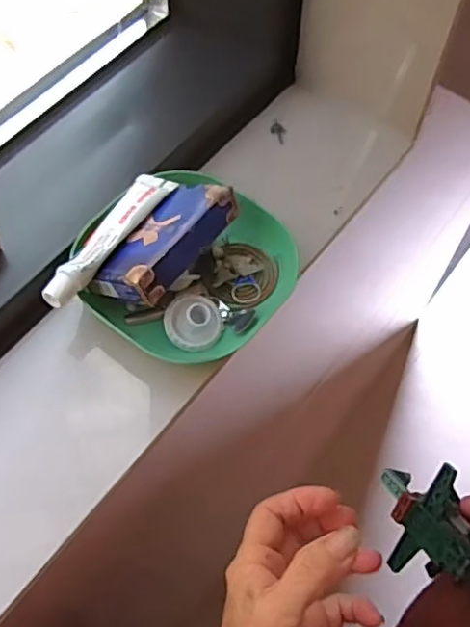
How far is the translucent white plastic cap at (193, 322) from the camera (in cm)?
37.0
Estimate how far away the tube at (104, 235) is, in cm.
36.4
